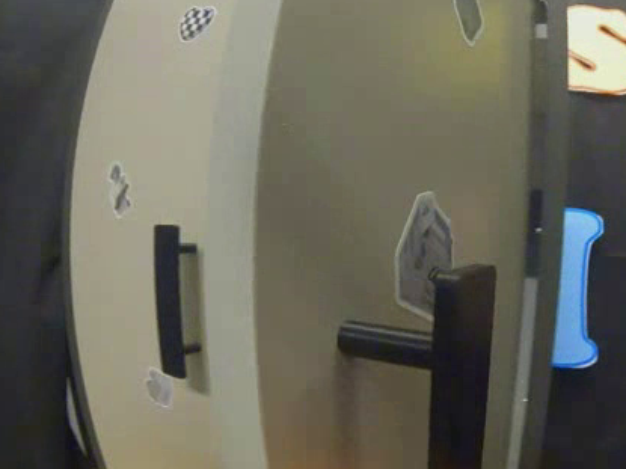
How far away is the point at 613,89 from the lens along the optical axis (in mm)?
752

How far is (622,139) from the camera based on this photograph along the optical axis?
28.87 inches

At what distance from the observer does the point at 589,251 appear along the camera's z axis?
28.81 inches

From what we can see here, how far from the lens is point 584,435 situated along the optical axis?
69.0 centimetres

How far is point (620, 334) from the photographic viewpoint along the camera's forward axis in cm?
69.0

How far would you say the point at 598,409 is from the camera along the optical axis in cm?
68.8

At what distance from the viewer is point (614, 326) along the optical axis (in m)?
0.697

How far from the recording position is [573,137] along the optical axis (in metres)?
0.774

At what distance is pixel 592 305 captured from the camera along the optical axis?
0.720 meters
